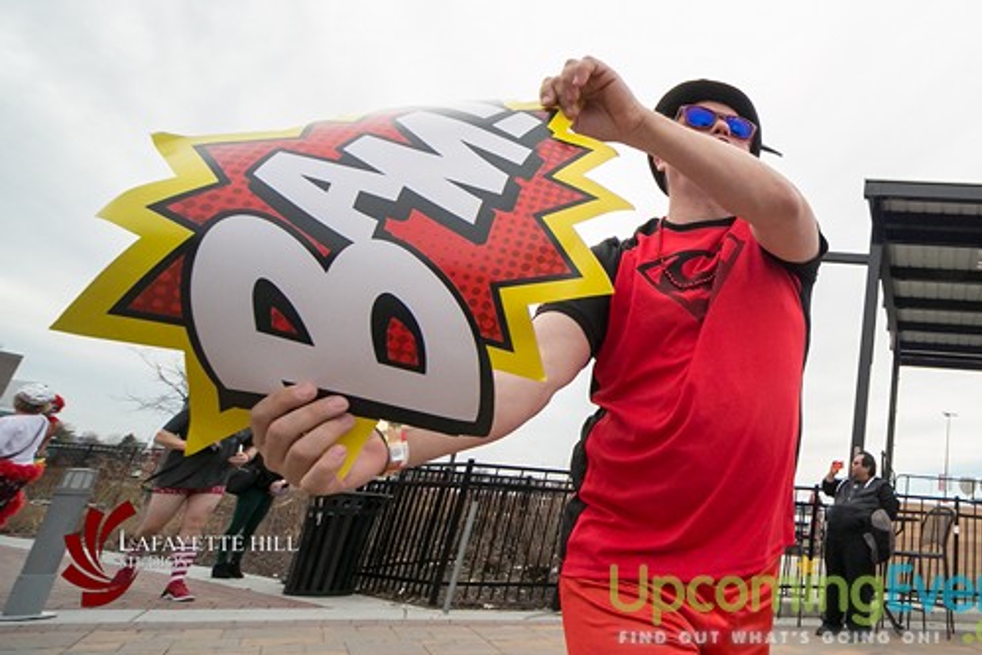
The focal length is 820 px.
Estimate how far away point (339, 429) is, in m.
1.213
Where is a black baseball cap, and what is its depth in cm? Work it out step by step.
Position in the image: (709, 95)
Edges: (654, 109), (754, 107)
Apparent size = sqrt((754 - 654)^2 + (109 - 107)^2) = 100 px
Actual size ≈ 21.4 cm
Distance = focal length * actual size / apparent size = 820 * 21.4 / 100 = 175.5 cm
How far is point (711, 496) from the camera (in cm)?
148.2
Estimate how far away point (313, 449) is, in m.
1.209
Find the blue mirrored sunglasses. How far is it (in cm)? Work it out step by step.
Position in the image: (713, 117)
Edges: (677, 111), (754, 130)
Apparent size = sqrt((754 - 677)^2 + (130 - 111)^2) = 79 px
Actual size ≈ 16.4 cm
Distance = focal length * actual size / apparent size = 820 * 16.4 / 79 = 170.2 cm
